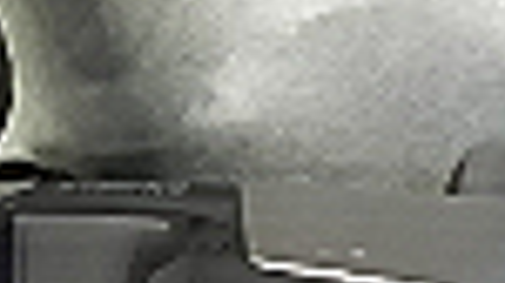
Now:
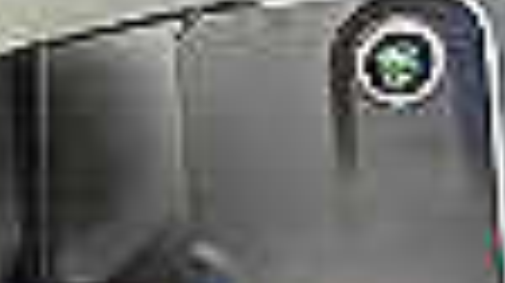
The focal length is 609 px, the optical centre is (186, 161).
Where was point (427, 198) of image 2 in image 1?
out of view
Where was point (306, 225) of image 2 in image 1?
out of view
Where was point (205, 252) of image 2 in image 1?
out of view
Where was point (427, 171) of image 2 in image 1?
out of view
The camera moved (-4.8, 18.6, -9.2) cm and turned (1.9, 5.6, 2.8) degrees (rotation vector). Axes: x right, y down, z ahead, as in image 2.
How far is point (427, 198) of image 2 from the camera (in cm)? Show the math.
Same point in image 1: out of view, so can't triangulate
Estimated depth: about 40.3 cm
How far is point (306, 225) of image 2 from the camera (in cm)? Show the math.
Same point in image 1: out of view, so can't triangulate
Estimated depth: about 44.4 cm
